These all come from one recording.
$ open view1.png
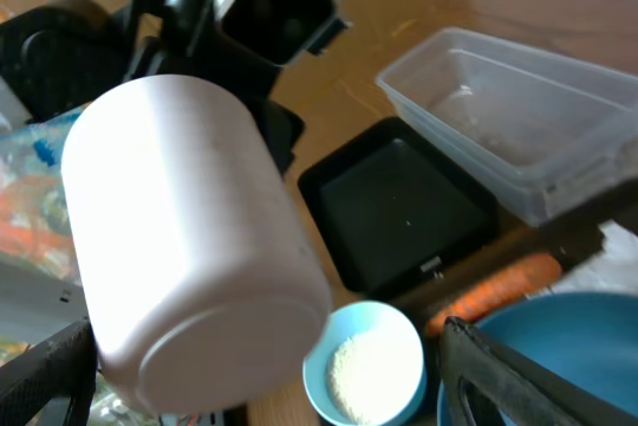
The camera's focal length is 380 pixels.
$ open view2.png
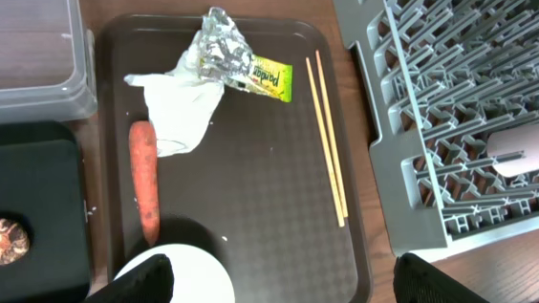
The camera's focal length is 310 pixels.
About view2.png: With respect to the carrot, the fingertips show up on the right side of the frame.
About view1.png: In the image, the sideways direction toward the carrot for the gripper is right.
